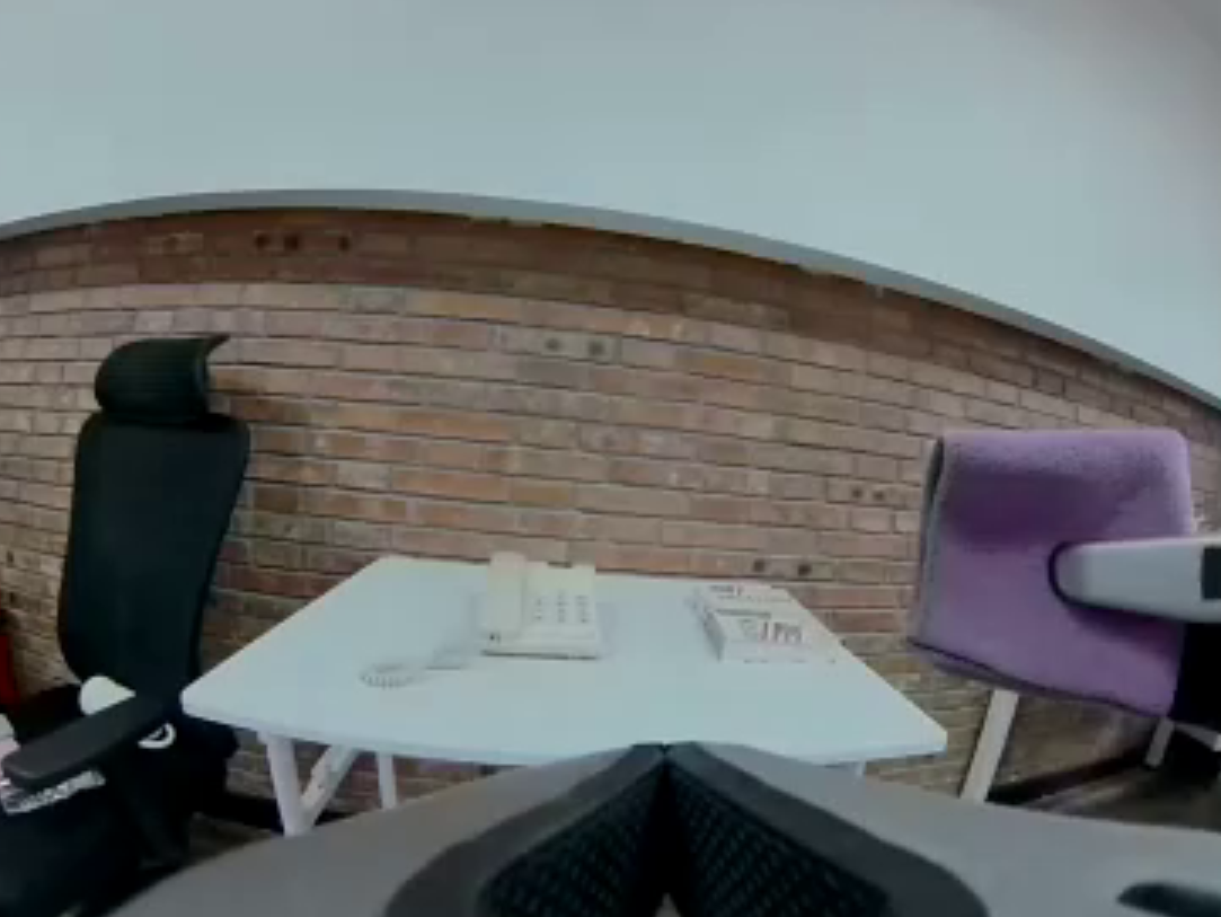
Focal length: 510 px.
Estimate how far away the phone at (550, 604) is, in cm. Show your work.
True size ≈ 15.7 cm
Edge pixels: (481, 604), (596, 604)
Size in pixels = 596 - 481 = 115 px
Distance from the camera = focal length * true size / size in pixels = 510 * 15.7 / 115 = 69.6 cm
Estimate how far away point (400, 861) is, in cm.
6.0
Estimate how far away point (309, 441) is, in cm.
91.5
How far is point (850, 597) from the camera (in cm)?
113.3
